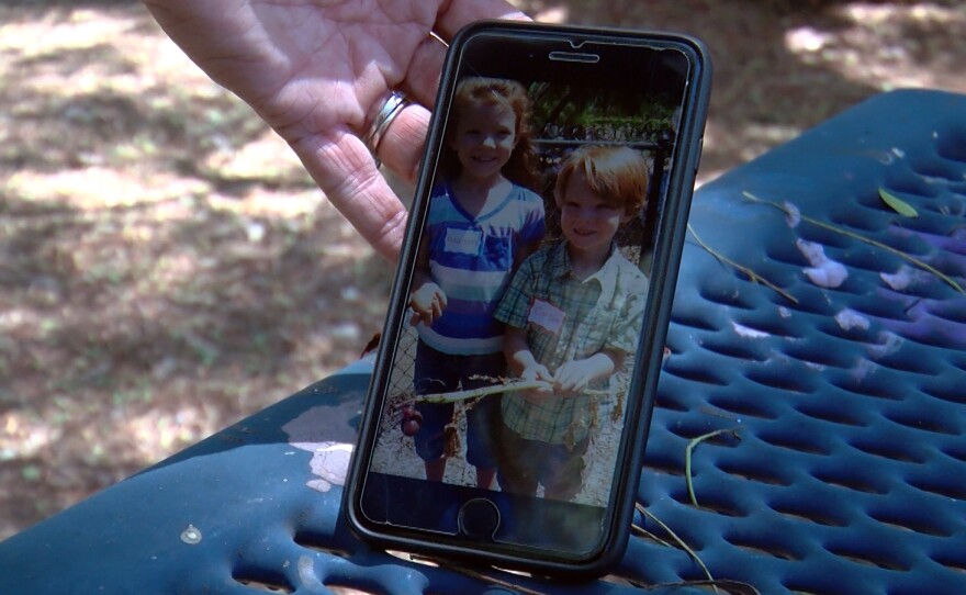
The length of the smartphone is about 0.133 metres.
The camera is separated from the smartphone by 0.413 metres.
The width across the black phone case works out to 0.065 metres.
